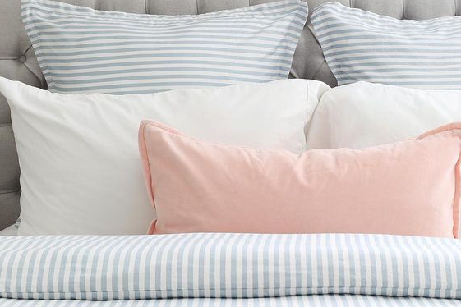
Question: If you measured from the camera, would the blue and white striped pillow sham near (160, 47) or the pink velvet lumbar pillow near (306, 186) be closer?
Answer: The pink velvet lumbar pillow is closest.

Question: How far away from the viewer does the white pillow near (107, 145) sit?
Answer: Roughly 2.25 meters from the viewpoint.

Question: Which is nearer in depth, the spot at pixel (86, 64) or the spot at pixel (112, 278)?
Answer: Looks like the spot at pixel (112, 278).

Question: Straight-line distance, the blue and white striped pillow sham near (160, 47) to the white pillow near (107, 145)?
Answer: 0.31 meters or so.

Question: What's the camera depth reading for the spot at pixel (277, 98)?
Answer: That's 2.33 meters.

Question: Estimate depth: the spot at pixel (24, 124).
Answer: Roughly 2.32 meters.

